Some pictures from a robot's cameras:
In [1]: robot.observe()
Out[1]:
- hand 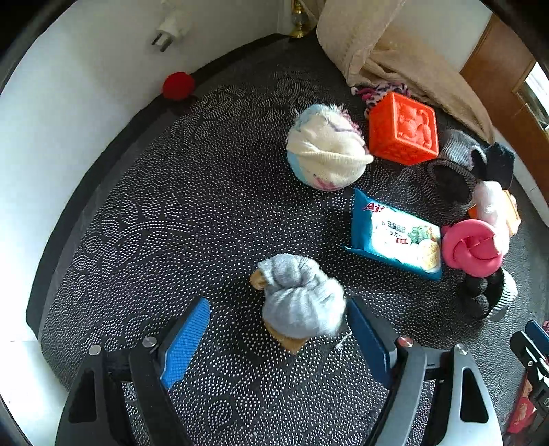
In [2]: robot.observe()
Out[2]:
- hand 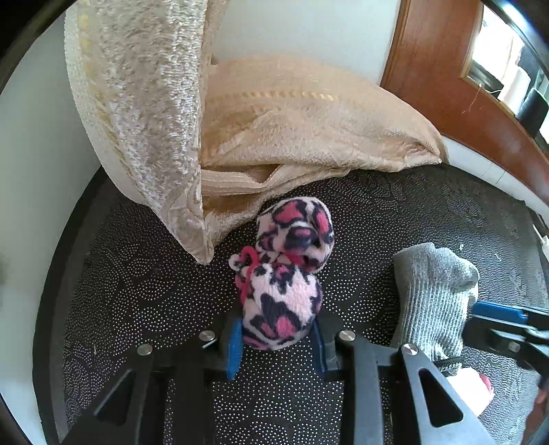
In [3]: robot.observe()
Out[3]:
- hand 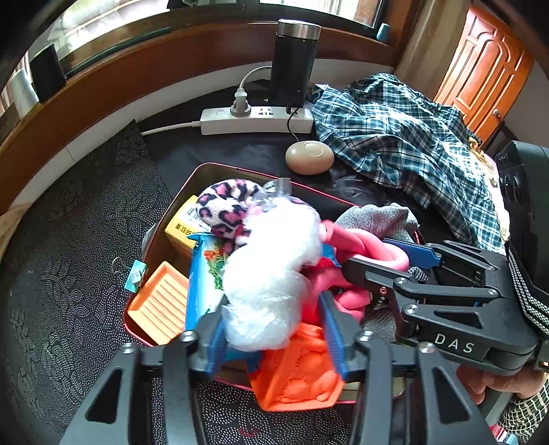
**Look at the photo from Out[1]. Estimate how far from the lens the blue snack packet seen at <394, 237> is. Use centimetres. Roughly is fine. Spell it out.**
Thirteen centimetres.

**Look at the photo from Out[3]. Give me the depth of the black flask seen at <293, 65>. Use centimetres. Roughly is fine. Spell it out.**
Twenty-five centimetres.

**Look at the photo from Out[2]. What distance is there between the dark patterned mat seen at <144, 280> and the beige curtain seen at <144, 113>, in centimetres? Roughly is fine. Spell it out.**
Fourteen centimetres.

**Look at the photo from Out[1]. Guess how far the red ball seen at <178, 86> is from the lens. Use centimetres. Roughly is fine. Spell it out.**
Eighteen centimetres.

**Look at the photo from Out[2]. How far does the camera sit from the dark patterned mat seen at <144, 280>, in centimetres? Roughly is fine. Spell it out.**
Fourteen centimetres.

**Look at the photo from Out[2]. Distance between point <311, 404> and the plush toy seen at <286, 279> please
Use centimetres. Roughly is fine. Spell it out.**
Nine centimetres.

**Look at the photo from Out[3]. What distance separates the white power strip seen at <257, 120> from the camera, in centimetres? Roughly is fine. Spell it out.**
Twenty-nine centimetres.

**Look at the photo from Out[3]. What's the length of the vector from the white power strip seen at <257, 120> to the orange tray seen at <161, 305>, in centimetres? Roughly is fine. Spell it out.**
Twenty-nine centimetres.

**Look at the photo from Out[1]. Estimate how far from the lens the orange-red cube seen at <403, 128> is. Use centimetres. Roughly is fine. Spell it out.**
Fourteen centimetres.

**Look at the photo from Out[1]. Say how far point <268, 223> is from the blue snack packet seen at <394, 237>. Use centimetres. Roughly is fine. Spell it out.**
Nine centimetres.

